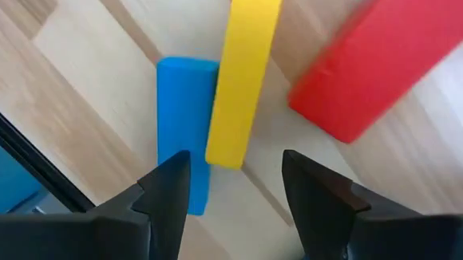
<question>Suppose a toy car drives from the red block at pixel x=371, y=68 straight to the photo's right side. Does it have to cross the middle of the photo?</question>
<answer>No</answer>
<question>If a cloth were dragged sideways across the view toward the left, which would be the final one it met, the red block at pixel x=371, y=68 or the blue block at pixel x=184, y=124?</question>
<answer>The blue block</answer>
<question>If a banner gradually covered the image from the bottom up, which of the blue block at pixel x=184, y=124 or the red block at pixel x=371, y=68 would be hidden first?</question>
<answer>The blue block</answer>
